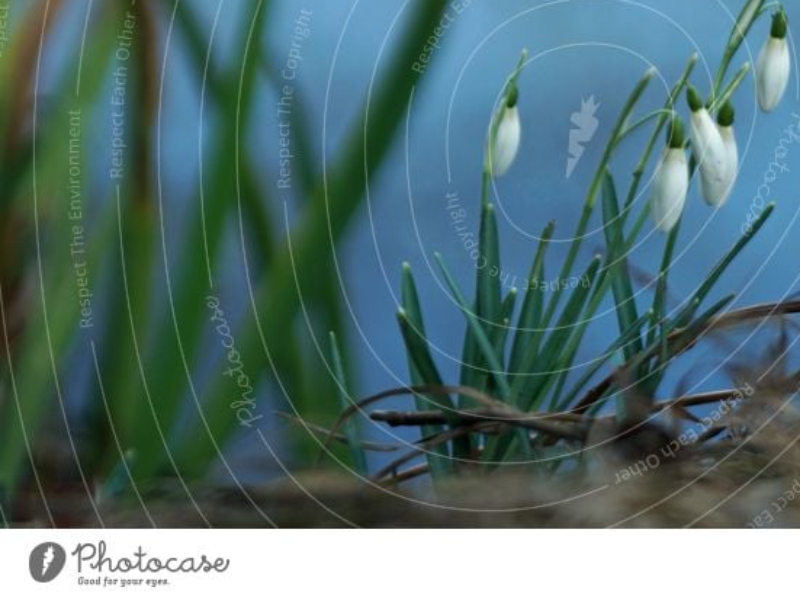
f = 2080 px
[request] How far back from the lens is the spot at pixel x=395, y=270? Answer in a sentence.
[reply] From the lens, the spot at pixel x=395, y=270 is about 18.9 inches away.
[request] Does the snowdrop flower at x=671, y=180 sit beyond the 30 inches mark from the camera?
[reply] no
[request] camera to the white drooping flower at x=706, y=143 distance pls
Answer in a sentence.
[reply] The z-distance from the camera to the white drooping flower at x=706, y=143 is 18.7 inches.
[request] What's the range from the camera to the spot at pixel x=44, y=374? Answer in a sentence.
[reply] Looking through the camera, the spot at pixel x=44, y=374 is about 18.8 inches away.
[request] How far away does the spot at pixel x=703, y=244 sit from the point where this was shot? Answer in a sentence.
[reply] The camera is separated from the spot at pixel x=703, y=244 by 19.1 inches.
